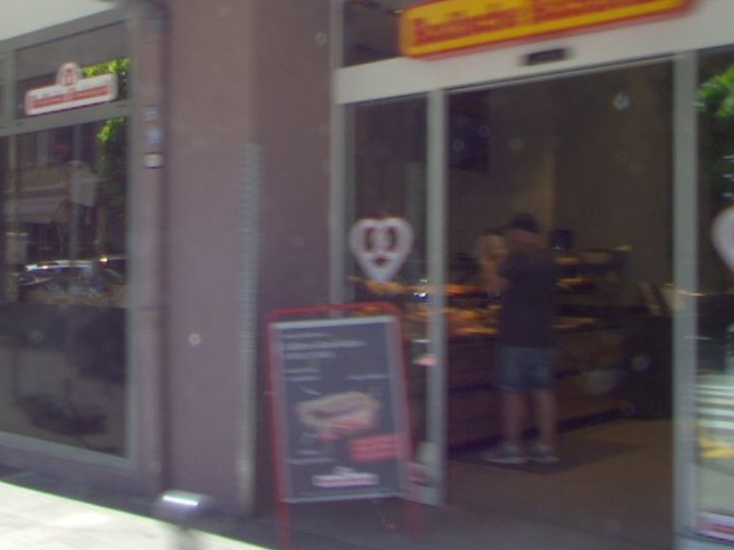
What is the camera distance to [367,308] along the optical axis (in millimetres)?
6823

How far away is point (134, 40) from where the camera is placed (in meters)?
6.04

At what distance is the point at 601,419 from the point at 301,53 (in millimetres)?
4450

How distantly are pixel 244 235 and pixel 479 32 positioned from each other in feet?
5.69

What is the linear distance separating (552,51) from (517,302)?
2372mm

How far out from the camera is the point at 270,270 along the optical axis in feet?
19.8

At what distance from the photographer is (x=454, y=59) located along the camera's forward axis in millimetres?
5473

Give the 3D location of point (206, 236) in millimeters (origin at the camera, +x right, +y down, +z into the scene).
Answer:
(-925, -212, 5693)

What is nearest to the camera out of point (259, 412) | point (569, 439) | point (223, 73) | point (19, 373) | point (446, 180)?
point (259, 412)

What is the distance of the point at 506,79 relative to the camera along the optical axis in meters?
5.38

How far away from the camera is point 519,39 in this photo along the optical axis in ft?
16.9

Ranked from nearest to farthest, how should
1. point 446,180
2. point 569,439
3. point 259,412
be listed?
1. point 259,412
2. point 569,439
3. point 446,180

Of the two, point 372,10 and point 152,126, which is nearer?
point 372,10

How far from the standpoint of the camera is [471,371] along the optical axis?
699 cm

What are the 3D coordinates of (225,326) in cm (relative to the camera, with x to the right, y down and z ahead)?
(-82, 28, 570)

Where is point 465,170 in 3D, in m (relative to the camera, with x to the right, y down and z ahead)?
(1.16, -1.22, 12.40)

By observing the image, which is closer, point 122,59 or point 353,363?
point 353,363

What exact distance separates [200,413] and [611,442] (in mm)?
3513

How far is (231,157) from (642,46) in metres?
2.29

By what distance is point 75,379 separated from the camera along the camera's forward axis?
21.5 feet

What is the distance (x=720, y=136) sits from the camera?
14738mm

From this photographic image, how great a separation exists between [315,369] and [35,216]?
125 inches

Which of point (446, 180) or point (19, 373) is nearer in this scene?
point (19, 373)
